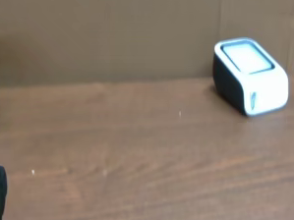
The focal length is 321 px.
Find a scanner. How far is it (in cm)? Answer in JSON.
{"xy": [251, 77], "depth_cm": 50.8}
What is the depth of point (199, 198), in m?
0.36
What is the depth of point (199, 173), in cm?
39.9
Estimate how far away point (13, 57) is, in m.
0.65
